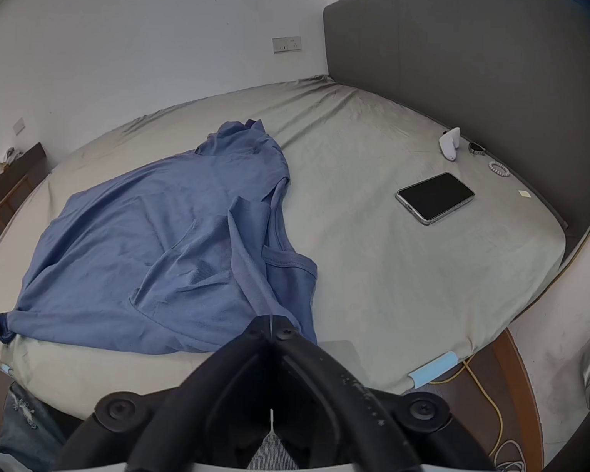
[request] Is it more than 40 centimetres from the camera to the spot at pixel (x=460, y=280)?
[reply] No.
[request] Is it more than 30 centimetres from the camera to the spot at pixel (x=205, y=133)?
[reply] Yes.
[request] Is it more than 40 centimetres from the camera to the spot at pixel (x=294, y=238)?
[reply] No.
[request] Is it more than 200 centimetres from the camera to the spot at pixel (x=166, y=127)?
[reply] No.
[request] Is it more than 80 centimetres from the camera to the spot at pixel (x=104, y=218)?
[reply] No.
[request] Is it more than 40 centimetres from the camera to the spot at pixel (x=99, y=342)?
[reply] No.
